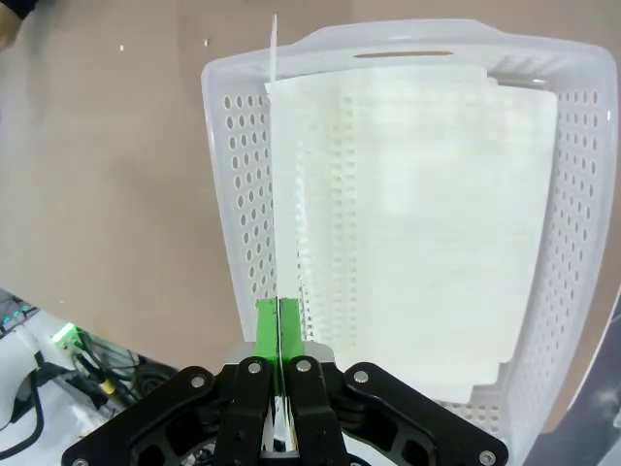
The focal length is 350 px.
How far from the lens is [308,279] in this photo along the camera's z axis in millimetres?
278

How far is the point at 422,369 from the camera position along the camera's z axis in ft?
0.932

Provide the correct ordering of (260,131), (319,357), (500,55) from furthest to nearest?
(260,131) > (500,55) > (319,357)

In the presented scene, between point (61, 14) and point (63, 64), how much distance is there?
0.069m

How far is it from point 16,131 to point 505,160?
1.984ft

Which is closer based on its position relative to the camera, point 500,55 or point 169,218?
point 500,55

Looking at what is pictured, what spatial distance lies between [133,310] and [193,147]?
0.782ft

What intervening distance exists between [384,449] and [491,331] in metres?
0.194

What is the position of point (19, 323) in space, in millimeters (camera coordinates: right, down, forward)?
(-716, 202, 640)

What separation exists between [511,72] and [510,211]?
9.2 centimetres

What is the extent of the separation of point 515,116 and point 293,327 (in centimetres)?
18.2

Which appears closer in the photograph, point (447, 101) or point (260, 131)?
point (447, 101)

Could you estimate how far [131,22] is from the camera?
10.06 inches

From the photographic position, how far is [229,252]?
0.209m

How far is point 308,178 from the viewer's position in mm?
246

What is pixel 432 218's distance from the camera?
0.234 m

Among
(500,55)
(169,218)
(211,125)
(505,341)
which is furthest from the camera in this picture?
(169,218)

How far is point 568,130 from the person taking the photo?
162 millimetres

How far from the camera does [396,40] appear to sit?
0.477 ft

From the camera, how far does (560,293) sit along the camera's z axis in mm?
176

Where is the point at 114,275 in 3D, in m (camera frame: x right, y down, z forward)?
(-0.243, 0.042, 0.390)

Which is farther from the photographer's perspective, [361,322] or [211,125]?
[361,322]

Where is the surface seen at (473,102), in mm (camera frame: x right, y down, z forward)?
(102, -87, 192)
